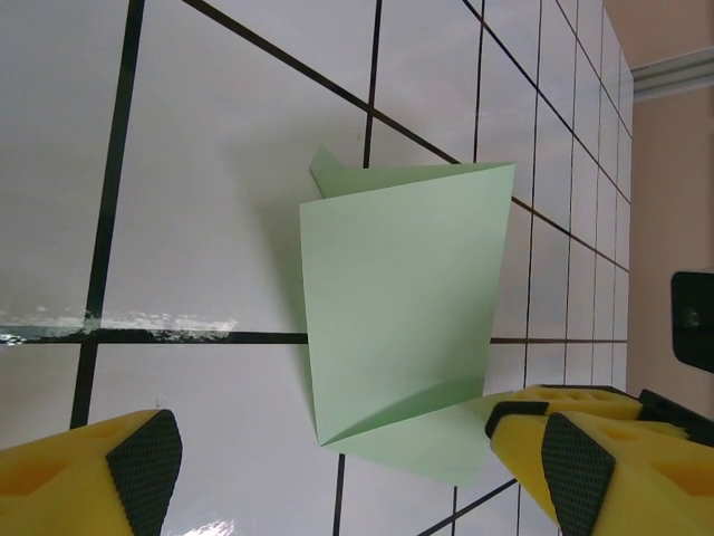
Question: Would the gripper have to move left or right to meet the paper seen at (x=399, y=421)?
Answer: Right, as far as I can tell.

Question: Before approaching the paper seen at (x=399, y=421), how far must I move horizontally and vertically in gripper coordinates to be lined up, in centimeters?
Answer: Go 2 centimeters right and 7 centimeters down.

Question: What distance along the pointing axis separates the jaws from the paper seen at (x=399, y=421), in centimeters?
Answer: Looks like 8 centimeters.

